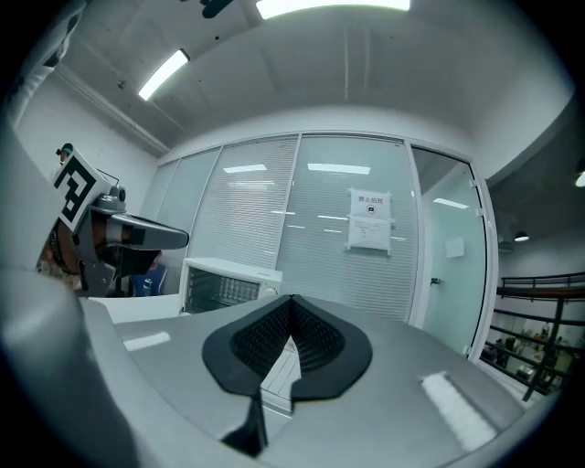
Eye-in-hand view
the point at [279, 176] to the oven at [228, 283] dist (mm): 972
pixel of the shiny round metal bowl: No shiny round metal bowl in view.
